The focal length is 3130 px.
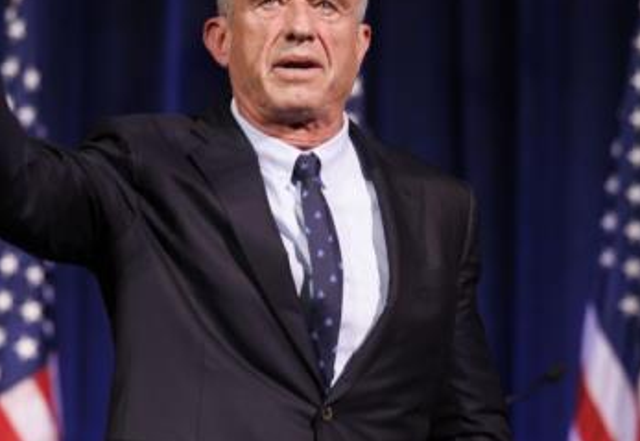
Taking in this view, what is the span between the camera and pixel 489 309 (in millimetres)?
8844

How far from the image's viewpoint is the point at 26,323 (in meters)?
7.94

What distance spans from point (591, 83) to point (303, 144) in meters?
5.34

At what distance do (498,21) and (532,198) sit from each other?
540 mm

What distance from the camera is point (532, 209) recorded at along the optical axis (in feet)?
29.1

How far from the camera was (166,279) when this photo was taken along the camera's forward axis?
3325 mm

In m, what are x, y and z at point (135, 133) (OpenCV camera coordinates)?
(-0.21, -0.10, 3.51)

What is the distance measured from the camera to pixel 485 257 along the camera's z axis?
886cm

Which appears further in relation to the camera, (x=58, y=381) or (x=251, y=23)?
(x=58, y=381)

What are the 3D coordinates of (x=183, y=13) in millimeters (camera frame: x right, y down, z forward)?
(-371, -561, 8500)

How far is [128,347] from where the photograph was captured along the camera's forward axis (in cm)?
331

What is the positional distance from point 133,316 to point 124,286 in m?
0.05

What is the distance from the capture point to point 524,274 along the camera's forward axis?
8759mm

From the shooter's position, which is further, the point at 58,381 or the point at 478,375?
the point at 58,381

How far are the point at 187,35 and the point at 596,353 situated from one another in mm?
1411

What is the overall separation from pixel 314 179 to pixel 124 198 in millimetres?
237

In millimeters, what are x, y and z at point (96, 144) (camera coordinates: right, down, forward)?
(-250, -85, 3509)

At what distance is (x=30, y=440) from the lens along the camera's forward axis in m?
7.84

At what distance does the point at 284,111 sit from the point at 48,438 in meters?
4.40

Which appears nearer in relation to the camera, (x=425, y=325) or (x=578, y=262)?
(x=425, y=325)

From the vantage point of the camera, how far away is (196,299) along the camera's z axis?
130 inches
